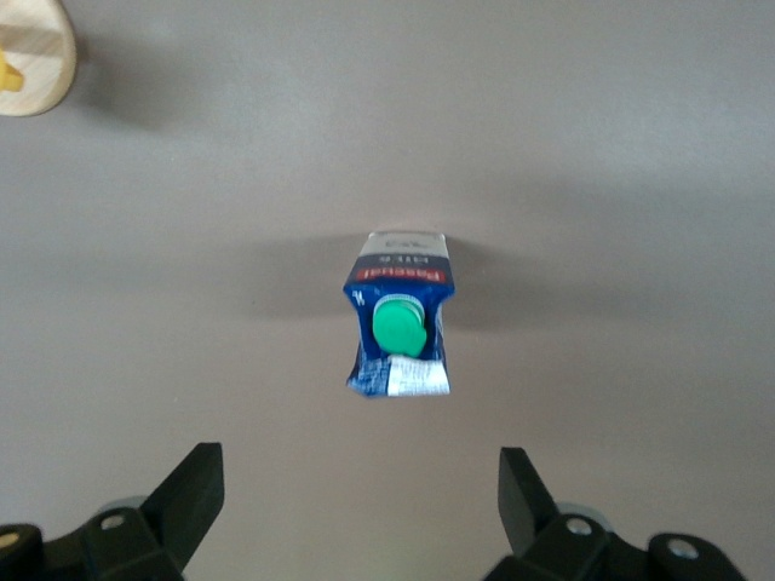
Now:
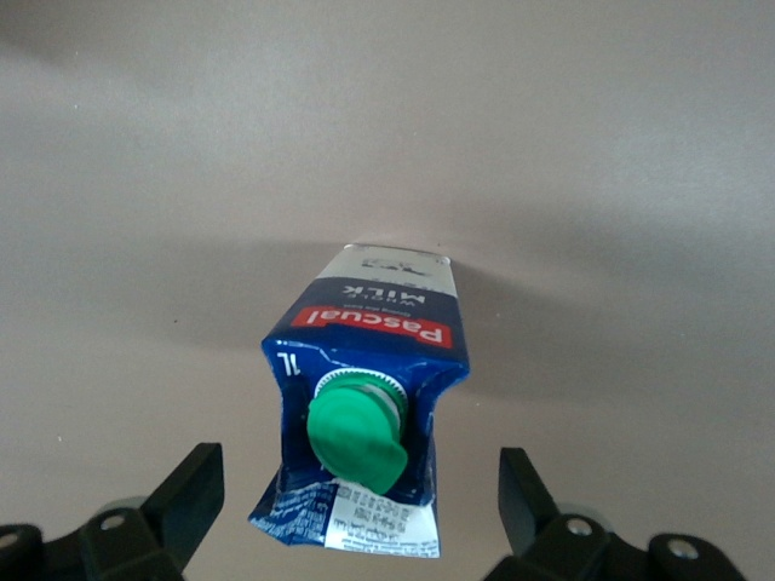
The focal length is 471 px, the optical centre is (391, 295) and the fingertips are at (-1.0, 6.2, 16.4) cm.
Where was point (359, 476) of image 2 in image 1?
[402, 349]
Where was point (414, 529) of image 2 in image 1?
[434, 377]
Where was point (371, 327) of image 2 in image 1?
[399, 276]
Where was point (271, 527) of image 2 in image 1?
[359, 385]
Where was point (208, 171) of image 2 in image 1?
[268, 193]
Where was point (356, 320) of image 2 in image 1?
[390, 273]
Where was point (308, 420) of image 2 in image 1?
[373, 325]
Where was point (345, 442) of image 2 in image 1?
[394, 333]
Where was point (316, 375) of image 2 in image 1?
[374, 302]
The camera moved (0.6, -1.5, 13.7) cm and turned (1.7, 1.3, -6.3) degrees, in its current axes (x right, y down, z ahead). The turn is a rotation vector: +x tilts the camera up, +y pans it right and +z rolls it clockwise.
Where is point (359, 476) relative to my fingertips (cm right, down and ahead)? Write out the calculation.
In image 1: (402, 349)
Lens distortion: small
With the camera's turn undone = (402, 349) rotated by (-1.7, -1.3, 6.3) degrees = (385, 363)
Parallax in y = 363 - 476 = -113 px
Pixels from centre = 363 - 295 = 68 px
Depth = (focal length * move down - pixels from centre * move ahead) / parallax = (471 * (-1.5) - 68 * 13.7) / (-113) = (-706.5 - 931.6) / (-113) = -1638.1 / (-113) = 14.5 cm
Right of the camera = (x - centre x) * depth / focal length = (359 - 391) * 14.5 / 471 = -1.0 cm
Down from the camera = (y - centre y) * depth / focal length = (476 - 295) * 14.5 / 471 = 5.6 cm
Offset = (right, down, depth) - fingertips = (-1.0, 5.6, 14.5) - (-1.0, 6.2, 16.4) = (0.0, -0.6, -1.9) cm
Is that point where the fingertips would close? yes
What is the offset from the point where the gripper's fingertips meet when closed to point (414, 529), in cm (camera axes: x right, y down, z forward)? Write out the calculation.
In image 1: (434, 377)
Lens distortion: small
With the camera's turn undone = (434, 377) rotated by (-1.7, -1.3, 6.3) degrees = (413, 395)
Parallax in y = 395 - 529 = -134 px
Pixels from centre = 395 - 295 = 100 px
Depth = (focal length * move down - pixels from centre * move ahead) / parallax = (471 * (-1.5) - 100 * 13.7) / (-134) = (-706.5 - 1370) / (-134) = -2076.5 / (-134) = 15.5 cm
Right of the camera = (x - centre x) * depth / focal length = (414 - 391) * 15.5 / 471 = 0.8 cm
Down from the camera = (y - centre y) * depth / focal length = (529 - 295) * 15.5 / 471 = 7.7 cm
Offset = (right, down, depth) - fingertips = (0.8, 7.7, 15.5) - (-1.0, 6.2, 16.4) = (1.8, 1.5, -0.9) cm
Is that point where the fingertips would close? maybe
